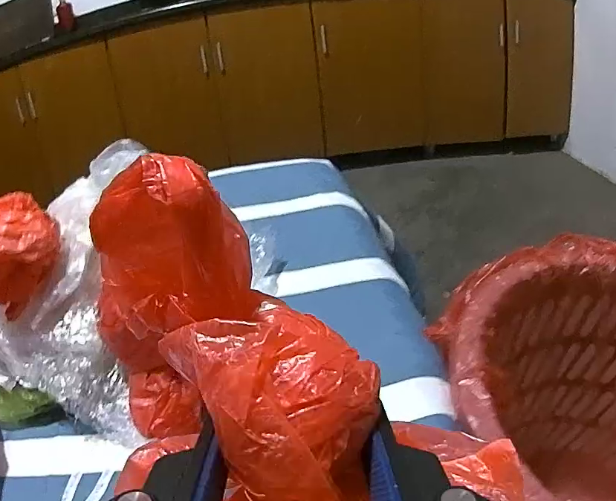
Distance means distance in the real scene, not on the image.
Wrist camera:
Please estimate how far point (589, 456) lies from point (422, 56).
1.58m
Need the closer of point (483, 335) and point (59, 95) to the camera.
point (483, 335)
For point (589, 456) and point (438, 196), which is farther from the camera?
point (438, 196)
